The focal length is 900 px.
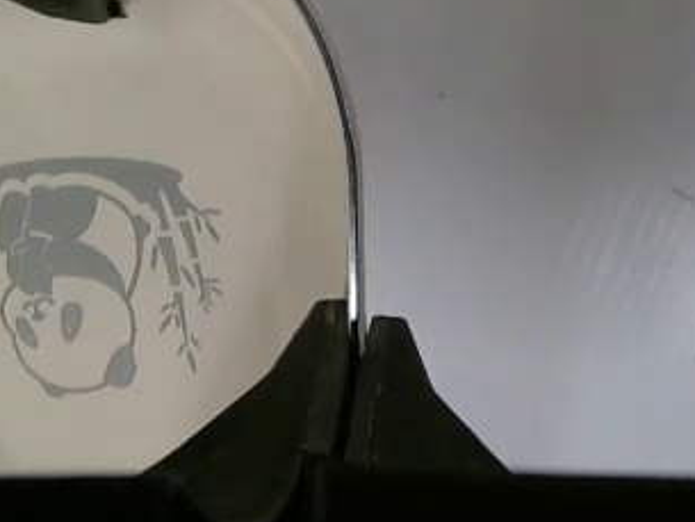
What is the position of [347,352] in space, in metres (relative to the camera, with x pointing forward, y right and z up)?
(0.121, 0.000, -0.012)

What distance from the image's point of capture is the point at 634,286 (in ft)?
0.77

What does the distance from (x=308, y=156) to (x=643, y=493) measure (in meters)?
0.13

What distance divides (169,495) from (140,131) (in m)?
0.14

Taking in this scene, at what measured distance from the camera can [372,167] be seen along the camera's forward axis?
0.909 ft

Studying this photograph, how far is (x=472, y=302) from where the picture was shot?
0.27 meters

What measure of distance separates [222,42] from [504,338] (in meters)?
0.14

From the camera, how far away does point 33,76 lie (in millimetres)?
179

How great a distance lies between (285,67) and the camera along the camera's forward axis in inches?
6.23

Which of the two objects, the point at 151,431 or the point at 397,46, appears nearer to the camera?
the point at 151,431

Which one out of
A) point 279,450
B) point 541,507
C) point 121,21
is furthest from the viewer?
point 121,21

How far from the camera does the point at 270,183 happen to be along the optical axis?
16.4 cm

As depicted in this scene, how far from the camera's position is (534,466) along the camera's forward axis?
0.28 meters

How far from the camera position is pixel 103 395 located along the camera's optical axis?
18.8cm

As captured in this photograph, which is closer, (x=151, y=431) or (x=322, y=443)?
(x=322, y=443)

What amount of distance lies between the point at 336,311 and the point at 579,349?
0.431 ft

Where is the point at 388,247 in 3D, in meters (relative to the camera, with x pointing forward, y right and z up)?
(0.284, 0.013, 0.004)

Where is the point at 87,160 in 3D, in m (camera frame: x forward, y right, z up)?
(0.179, -0.051, 0.020)

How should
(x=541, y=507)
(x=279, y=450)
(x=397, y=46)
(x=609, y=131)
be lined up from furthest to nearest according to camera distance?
(x=397, y=46)
(x=609, y=131)
(x=279, y=450)
(x=541, y=507)

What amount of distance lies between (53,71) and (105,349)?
0.06m

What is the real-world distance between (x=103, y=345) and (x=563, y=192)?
0.13 meters

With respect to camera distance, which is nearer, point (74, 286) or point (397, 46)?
point (74, 286)

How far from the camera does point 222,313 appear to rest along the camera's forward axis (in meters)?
0.17
